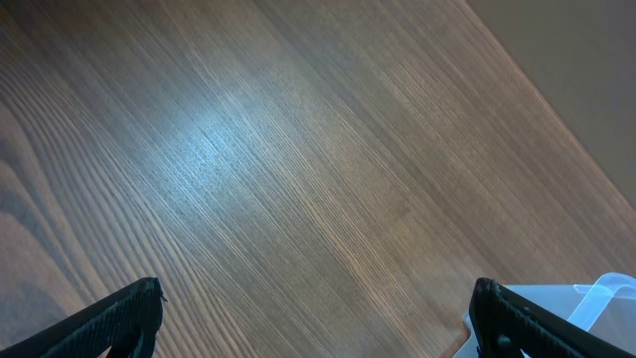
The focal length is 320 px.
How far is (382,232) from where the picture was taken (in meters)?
0.362

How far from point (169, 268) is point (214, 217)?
0.205 ft

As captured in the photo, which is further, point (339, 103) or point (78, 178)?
point (339, 103)

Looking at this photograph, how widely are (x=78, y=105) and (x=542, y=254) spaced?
55.5cm

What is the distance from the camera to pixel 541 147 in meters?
0.439

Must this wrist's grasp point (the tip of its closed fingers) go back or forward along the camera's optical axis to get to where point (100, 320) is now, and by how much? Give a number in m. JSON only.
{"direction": "back", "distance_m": 0.026}

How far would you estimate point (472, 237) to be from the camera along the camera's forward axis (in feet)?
1.263

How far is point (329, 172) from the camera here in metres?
0.364

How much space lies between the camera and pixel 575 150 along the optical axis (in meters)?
0.450

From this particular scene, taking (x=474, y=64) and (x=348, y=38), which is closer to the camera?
(x=348, y=38)

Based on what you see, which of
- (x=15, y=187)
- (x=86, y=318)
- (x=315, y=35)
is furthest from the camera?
(x=315, y=35)

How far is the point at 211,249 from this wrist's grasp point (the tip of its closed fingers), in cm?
25.1

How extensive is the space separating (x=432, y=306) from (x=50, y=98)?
17.85 inches

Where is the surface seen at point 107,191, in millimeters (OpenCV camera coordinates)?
(-206, 11, 311)

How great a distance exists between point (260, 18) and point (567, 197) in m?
0.463

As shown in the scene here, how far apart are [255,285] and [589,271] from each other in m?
0.421

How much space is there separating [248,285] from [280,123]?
176mm

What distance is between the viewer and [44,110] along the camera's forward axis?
12.41 inches

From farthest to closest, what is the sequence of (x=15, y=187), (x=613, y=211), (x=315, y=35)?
(x=613, y=211) > (x=315, y=35) > (x=15, y=187)

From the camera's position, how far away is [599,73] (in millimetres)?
475

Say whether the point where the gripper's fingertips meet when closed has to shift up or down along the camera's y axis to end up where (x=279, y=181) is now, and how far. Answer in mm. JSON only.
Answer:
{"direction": "up", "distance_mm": 32}

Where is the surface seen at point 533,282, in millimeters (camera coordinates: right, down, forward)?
(260, 125, 389)

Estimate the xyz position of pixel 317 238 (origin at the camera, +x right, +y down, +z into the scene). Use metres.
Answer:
(-0.002, 0.062, 0.345)

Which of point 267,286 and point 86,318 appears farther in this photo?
point 267,286

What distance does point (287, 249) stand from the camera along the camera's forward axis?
1.101ft

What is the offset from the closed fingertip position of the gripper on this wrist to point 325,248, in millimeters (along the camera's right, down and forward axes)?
(7, 39, 249)

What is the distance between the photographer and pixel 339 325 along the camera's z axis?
0.329 m
